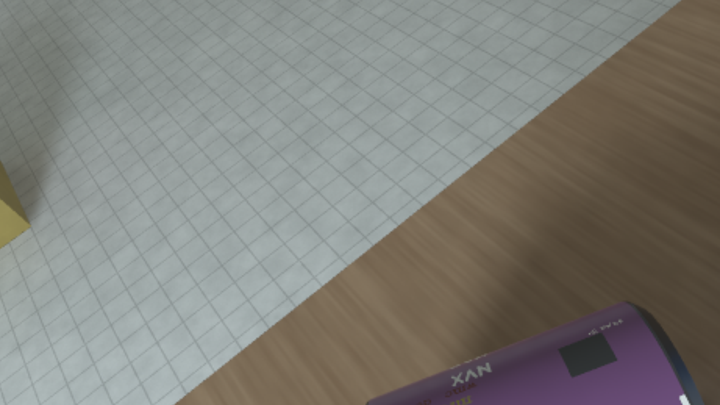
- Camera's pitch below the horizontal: 43 degrees
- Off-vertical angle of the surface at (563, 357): 74 degrees
